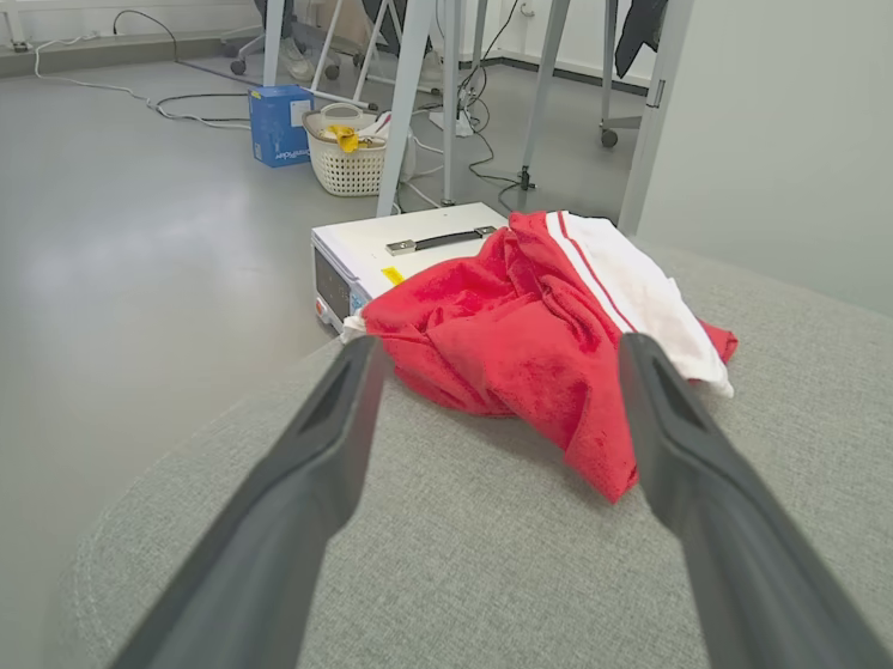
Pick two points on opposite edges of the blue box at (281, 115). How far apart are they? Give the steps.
True size ≈ 18.9 cm
Endpoints: (281, 85), (281, 165)
Size in pixels = 165 − 85 = 80 px
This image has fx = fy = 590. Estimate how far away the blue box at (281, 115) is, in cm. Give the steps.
Distance from the camera = focal length × true size ÷ size in pixels = 590 × 18.9 ÷ 80 = 139.4 cm
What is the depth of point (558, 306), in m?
0.299
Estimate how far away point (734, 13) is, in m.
0.597
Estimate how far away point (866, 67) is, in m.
0.546
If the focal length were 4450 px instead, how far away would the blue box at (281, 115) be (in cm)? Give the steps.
Distance from the camera = focal length × true size ÷ size in pixels = 4450 × 18.9 ÷ 80 = 1051.3 cm
